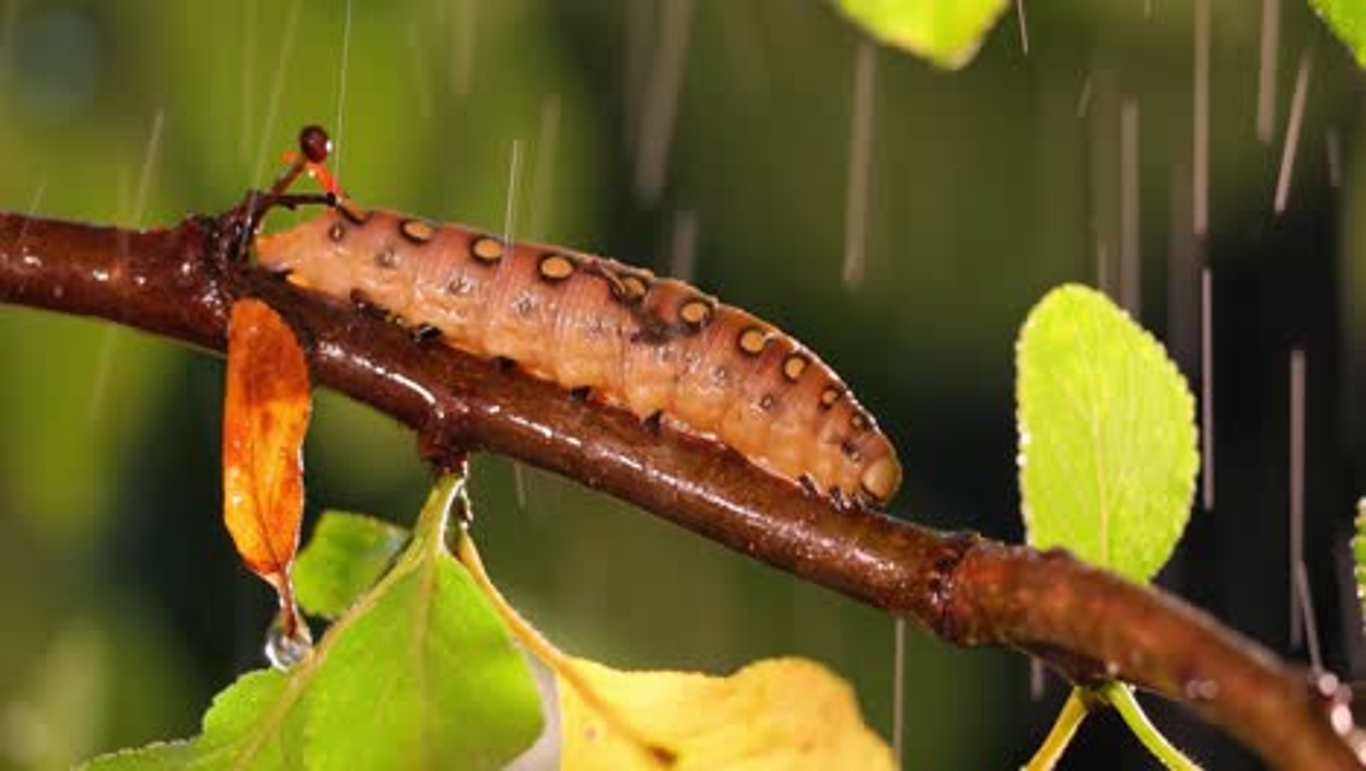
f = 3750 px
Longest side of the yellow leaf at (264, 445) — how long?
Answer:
About 3.4 cm.
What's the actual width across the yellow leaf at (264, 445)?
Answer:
About 0.8 cm.
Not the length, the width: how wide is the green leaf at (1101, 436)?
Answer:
About 1.9 cm.
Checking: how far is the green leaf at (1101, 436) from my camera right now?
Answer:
About 40.6 cm.
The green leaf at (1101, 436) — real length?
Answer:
About 3.2 cm.
